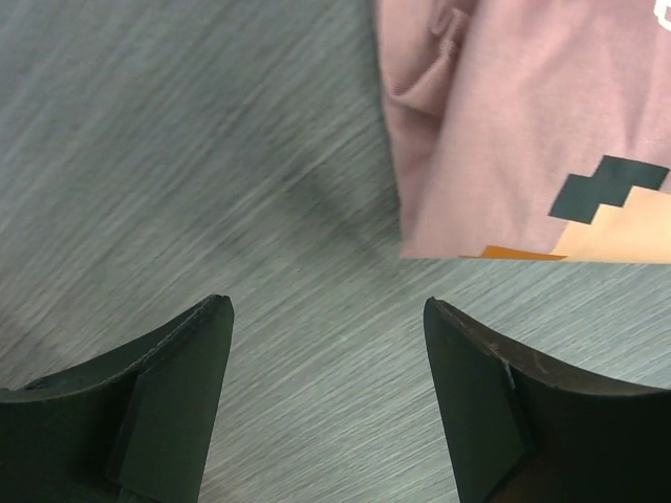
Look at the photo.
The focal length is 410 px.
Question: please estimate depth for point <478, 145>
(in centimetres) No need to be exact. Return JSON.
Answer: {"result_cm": 12}

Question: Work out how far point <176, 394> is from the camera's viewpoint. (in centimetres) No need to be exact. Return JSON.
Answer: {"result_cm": 10}

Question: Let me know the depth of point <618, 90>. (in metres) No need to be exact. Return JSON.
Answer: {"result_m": 0.11}

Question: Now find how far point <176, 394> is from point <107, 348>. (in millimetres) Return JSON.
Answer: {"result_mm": 120}

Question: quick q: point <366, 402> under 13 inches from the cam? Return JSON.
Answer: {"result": true}

